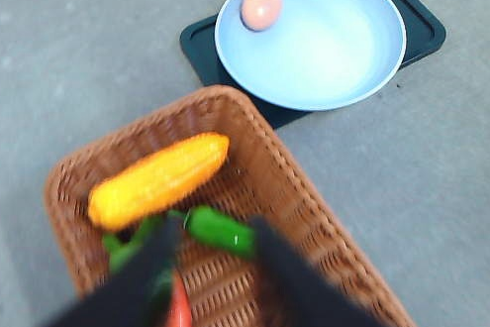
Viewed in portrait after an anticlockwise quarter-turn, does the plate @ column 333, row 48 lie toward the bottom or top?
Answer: top
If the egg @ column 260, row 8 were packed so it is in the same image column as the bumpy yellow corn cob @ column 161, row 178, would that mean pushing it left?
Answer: yes
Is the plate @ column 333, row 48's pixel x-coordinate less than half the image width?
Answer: no
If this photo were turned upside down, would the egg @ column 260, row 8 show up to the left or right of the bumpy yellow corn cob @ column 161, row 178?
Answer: left
